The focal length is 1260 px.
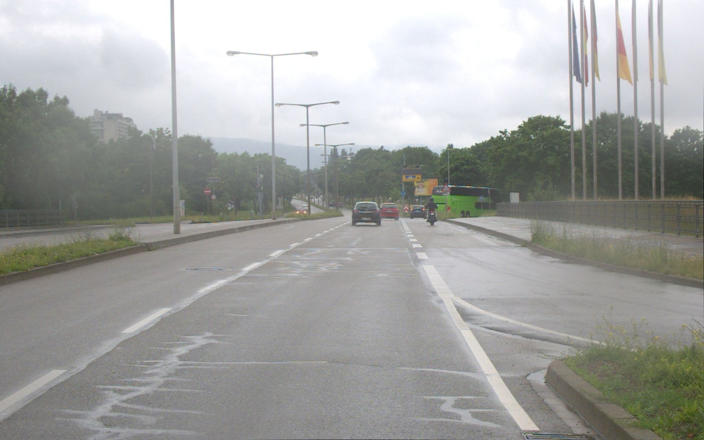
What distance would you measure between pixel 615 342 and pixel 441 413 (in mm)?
2751

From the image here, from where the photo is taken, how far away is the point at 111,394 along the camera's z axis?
30.3 feet

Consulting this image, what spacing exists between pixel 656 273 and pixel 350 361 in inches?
588

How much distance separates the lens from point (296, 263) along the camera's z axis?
1053 inches

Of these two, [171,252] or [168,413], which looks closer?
[168,413]

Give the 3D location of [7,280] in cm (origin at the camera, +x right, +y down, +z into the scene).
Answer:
(-553, 104, 2029)

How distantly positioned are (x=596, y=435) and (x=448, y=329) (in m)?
6.15

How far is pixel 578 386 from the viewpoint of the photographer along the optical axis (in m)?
9.30

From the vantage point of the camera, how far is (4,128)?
79.1m

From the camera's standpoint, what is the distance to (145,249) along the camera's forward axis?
3142 centimetres

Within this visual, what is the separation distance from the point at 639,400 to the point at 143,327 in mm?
7043

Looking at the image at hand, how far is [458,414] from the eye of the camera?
8.82 m

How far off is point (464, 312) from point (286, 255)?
14.0 meters

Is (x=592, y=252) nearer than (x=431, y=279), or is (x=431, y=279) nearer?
(x=431, y=279)

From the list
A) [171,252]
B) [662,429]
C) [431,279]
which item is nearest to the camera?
[662,429]

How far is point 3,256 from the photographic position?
20.7 m

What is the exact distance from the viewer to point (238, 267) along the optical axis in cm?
2497

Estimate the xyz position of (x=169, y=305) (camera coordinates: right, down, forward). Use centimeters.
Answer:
(-234, 117, 1637)

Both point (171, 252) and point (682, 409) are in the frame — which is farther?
point (171, 252)

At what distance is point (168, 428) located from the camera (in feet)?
26.4

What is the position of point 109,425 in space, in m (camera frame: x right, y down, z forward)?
(-1.55, 1.34, 8.10)

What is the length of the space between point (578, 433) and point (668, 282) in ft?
57.8

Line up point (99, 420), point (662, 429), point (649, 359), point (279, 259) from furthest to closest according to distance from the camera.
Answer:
point (279, 259), point (649, 359), point (99, 420), point (662, 429)
